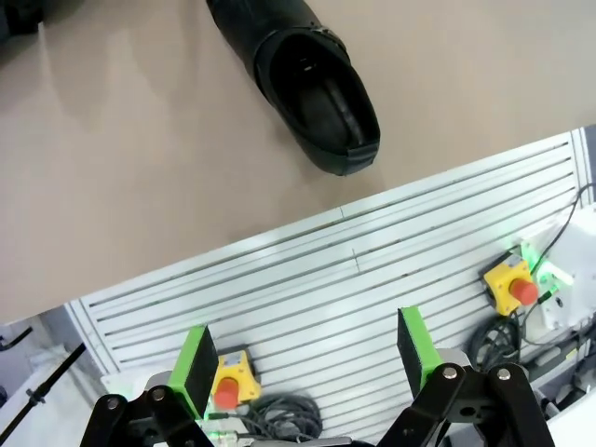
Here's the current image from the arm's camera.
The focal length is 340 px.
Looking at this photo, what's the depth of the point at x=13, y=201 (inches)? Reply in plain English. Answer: The point at x=13, y=201 sits 12.9 inches from the camera.
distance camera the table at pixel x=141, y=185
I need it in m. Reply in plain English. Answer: In this image, the depth of the table at pixel x=141, y=185 is roughly 0.336 metres.
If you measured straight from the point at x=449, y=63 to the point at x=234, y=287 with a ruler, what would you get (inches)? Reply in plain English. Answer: Taking depth into account, the point at x=449, y=63 and the point at x=234, y=287 are 17.1 inches apart.
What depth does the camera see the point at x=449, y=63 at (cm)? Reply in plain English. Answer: From the viewpoint of this photo, the point at x=449, y=63 is 32.3 centimetres away.
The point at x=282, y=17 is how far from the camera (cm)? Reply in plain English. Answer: From where the picture was taken, the point at x=282, y=17 is about 23.9 centimetres away.
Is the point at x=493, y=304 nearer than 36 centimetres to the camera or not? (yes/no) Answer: no
